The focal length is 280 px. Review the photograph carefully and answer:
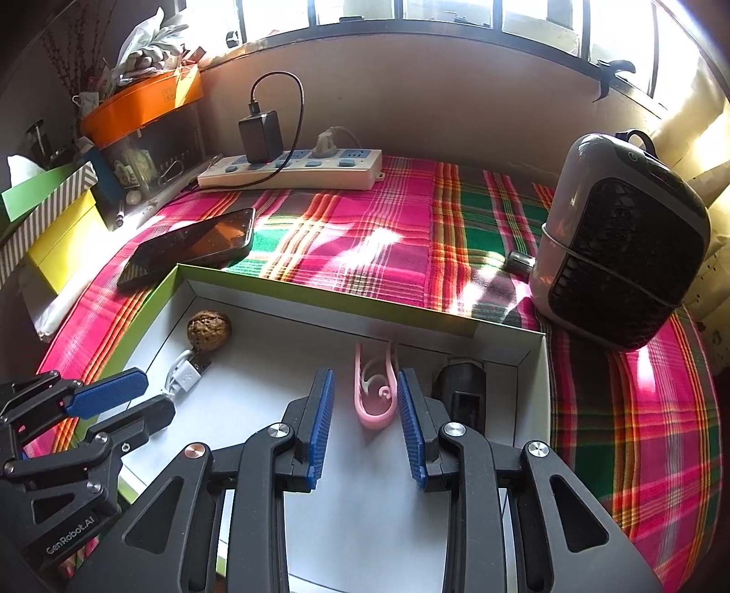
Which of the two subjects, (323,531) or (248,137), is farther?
(248,137)

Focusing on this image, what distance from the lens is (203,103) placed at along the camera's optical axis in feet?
1.225

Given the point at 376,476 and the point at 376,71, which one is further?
the point at 376,71

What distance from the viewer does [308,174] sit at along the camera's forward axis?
29.0 centimetres

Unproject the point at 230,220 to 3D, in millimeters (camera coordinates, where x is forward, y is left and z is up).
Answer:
(252, 133, 86)

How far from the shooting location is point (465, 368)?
0.127 m

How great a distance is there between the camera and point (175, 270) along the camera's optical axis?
0.170m

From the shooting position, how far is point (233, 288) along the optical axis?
170 millimetres

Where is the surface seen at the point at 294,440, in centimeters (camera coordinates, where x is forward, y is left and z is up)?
(7.5, 2.1, -4.0)

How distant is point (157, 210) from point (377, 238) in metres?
0.394

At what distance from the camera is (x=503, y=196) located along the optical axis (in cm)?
28.8

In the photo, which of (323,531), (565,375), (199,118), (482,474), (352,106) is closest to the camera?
(482,474)

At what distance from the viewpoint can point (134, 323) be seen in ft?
0.462

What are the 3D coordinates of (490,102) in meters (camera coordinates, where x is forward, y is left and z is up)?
(0.288, -0.179, 0.286)

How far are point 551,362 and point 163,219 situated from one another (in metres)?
0.455

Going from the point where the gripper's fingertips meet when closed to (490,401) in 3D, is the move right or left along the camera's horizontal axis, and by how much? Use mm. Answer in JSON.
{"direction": "right", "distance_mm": 69}

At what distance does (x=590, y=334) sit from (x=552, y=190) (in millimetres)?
277

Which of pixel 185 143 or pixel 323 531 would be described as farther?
pixel 185 143

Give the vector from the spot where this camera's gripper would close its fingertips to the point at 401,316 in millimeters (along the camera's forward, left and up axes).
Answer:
(14, -19, 31)

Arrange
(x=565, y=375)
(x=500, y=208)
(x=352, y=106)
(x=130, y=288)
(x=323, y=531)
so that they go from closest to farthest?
1. (x=323, y=531)
2. (x=565, y=375)
3. (x=130, y=288)
4. (x=500, y=208)
5. (x=352, y=106)

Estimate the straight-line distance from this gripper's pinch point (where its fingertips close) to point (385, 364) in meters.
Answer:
0.016

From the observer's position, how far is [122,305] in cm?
20.0

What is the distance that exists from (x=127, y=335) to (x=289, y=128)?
1.396ft

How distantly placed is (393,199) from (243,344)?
0.684ft

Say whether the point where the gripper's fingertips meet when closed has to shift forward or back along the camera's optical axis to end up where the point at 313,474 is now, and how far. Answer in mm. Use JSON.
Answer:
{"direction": "back", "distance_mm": 63}

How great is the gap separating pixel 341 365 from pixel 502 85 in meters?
0.408

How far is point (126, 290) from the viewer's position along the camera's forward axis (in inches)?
8.36
